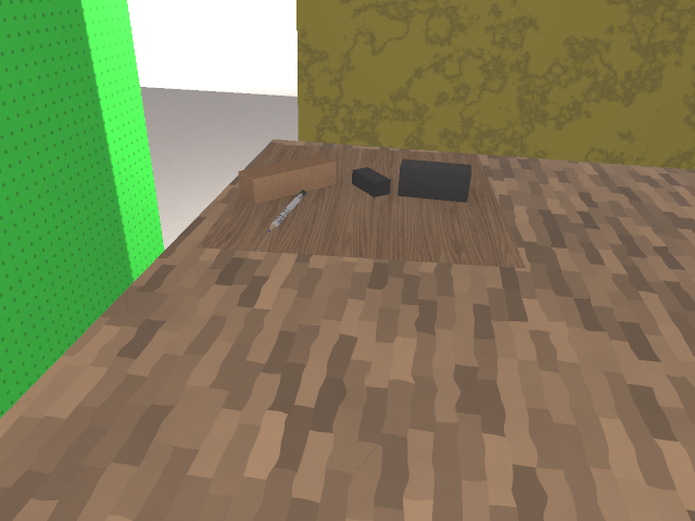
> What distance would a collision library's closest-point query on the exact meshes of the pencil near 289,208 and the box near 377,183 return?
91 mm
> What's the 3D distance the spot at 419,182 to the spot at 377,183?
66 mm
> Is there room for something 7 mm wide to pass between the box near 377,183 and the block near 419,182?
yes
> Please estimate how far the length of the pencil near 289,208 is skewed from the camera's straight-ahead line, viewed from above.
13 degrees
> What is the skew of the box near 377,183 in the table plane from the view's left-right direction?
59 degrees
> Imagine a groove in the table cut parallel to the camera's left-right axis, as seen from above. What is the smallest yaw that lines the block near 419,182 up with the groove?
11 degrees
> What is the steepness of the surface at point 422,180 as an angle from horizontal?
90 degrees
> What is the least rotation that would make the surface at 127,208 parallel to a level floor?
90 degrees
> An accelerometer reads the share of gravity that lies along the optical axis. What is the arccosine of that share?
61 degrees
